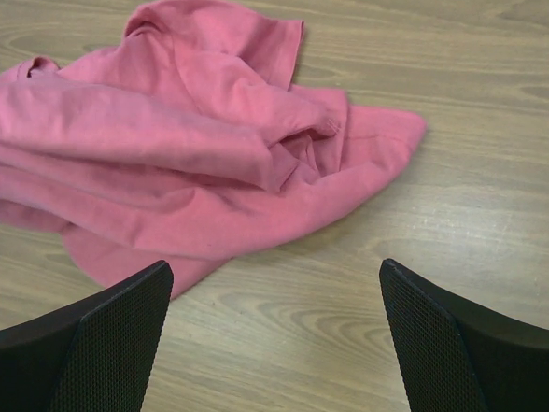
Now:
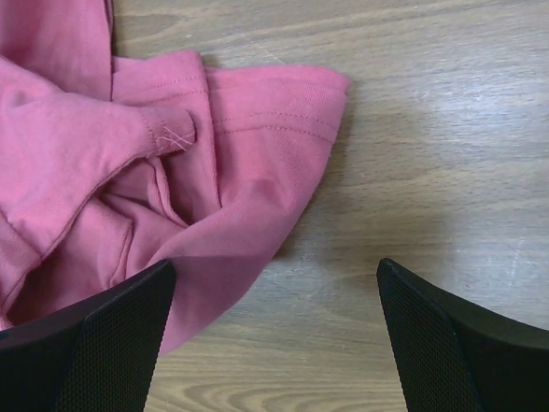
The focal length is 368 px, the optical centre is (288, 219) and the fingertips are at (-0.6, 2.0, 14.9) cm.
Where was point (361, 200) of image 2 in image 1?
[416, 193]
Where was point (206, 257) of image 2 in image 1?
[339, 188]
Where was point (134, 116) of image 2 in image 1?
[316, 107]
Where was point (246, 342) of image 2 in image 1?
[317, 273]
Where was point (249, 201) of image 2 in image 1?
[370, 165]
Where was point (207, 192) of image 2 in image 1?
[331, 165]
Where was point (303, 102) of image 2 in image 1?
[403, 127]
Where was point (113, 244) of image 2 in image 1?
[287, 167]
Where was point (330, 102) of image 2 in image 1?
[417, 131]
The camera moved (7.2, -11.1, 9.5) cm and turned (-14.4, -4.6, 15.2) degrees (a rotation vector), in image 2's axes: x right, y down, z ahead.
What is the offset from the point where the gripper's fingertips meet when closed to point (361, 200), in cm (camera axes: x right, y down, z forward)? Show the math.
In image 1: (416, 193)
Lens distortion: small
With the camera's turn undone = (416, 193) rotated by (14.4, 4.6, -15.2) degrees = (434, 54)
Parallax in y = 54 - 200 = -146 px
Pixels from centre = 54 - 219 = -165 px
Depth = (focal length * move down - pixels from centre * move ahead) / parallax = (368 * (-11.1) - (-165) * 9.5) / (-146) = (-4084.8 - (-1567.5)) / (-146) = -2517.3 / (-146) = 17.2 cm
Right of the camera = (x - centre x) * depth / focal length = (361 - 288) * 17.2 / 368 = 3.4 cm
Down from the camera = (y - centre y) * depth / focal length = (200 - 219) * 17.2 / 368 = -0.9 cm
Offset = (right, down, depth) - fingertips = (3.4, -0.9, 17.2) - (-0.6, 2.0, 14.9) = (4.0, -2.9, 2.3) cm
Between the fingers? no
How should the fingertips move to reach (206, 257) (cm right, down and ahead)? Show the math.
In image 1: (339, 188)
Lens distortion: small
With the camera's turn undone = (339, 188) rotated by (14.4, 4.6, -15.2) degrees = (350, 73)
Parallax in y = 73 - 257 = -184 px
Pixels from centre = 73 - 219 = -146 px
Depth = (focal length * move down - pixels from centre * move ahead) / parallax = (368 * (-11.1) - (-146) * 9.5) / (-184) = (-4084.8 - (-1387)) / (-184) = -2697.8 / (-184) = 14.7 cm
Right of the camera = (x - centre x) * depth / focal length = (206 - 288) * 14.7 / 368 = -3.3 cm
Down from the camera = (y - centre y) * depth / focal length = (257 - 219) * 14.7 / 368 = 1.5 cm
Offset = (right, down, depth) - fingertips = (-3.3, 1.5, 14.7) - (-0.6, 2.0, 14.9) = (-2.7, -0.5, -0.2) cm
Between the fingers? maybe
